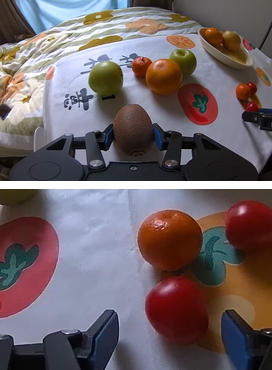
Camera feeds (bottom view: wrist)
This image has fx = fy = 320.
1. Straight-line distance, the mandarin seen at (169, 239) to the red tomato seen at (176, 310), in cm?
Approximately 4.1 cm.
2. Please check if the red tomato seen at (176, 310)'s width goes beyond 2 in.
No.
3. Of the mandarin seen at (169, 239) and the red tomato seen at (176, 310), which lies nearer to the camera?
The red tomato.
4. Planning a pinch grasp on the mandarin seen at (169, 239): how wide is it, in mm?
Approximately 36 mm.
